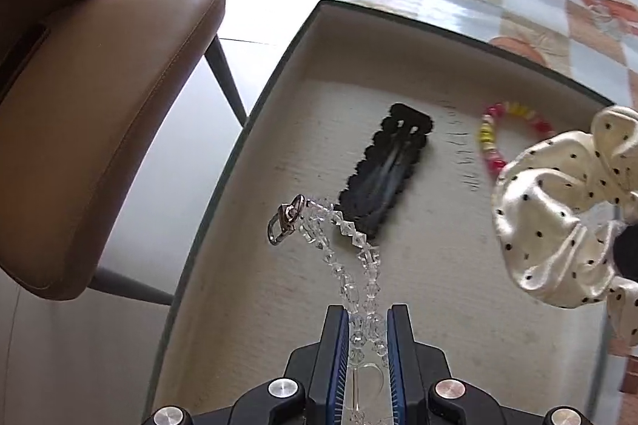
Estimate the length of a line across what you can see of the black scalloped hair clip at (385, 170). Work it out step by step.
Actual size ≈ 2.9 cm
Edges: (363, 158), (408, 184)
Size in pixels = √((408 − 363)² + (184 − 158)²) = 52 px
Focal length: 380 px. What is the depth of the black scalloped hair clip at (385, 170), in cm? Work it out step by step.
Depth = focal length × actual size ÷ size in pixels = 380 × 2.9 ÷ 52 = 21.2 cm
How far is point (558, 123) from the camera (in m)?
0.230
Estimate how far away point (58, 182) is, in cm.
31.7
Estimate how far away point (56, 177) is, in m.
0.318
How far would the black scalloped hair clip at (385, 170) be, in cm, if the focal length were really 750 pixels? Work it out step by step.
Depth = focal length × actual size ÷ size in pixels = 750 × 2.9 ÷ 52 = 41.8 cm
